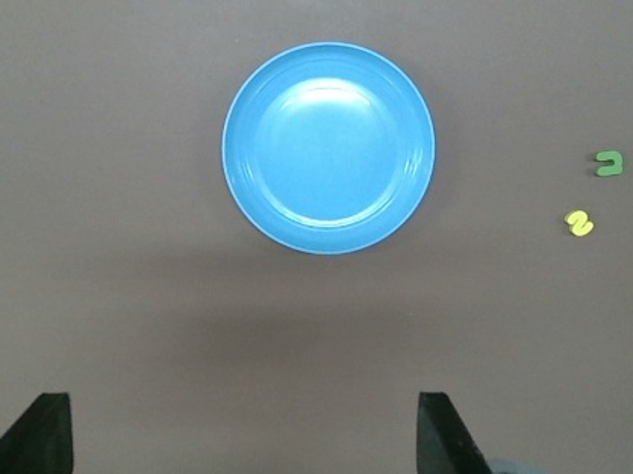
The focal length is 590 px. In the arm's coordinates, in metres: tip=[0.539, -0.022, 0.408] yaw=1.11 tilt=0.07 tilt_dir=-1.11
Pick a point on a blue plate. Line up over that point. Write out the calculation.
Blue plate: at (327, 140)
Spot straight below the gripper: (290, 187)
Error right in the image: about 0.037 m
Error up in the image: about 0.045 m
Image right, in the arm's axes = (cos(yaw), sin(yaw)) = (cos(1.11), sin(1.11)) = (0.445, 0.896)
Image up, in the arm's axes = (-sin(yaw), cos(yaw)) = (-0.896, 0.445)
Move = error right * image right + error up * image up = 0.037 * (0.445, 0.896) + 0.045 * (-0.896, 0.445) = (-0.024, 0.053) m
New position = tip + move = (0.539, -0.022) + (-0.024, 0.053) = (0.515, 0.031) m
Distance to move = sqrt((-0.024)^2 + 0.053^2) = 0.058 m
Lined up already (within 0.02 m)? 0.058 >= 0.02, so no
